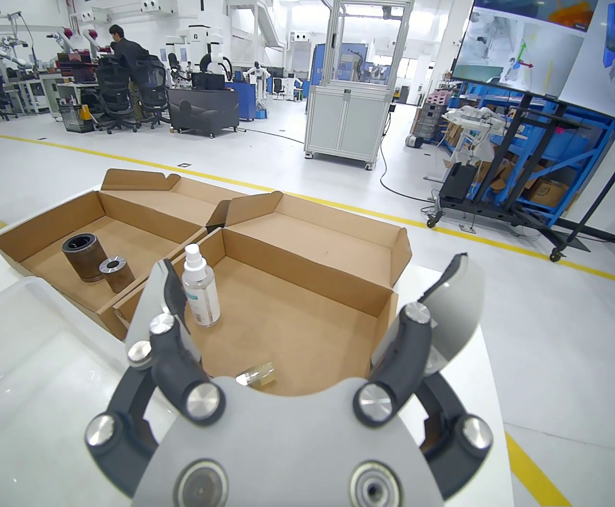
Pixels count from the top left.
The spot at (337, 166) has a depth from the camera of 90.8 in.
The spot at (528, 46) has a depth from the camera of 38.8 in.
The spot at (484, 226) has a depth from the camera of 61.5 in.
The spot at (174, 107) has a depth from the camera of 106.6 in.
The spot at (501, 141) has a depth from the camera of 50.3 in.
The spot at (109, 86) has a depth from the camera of 102.7 in.
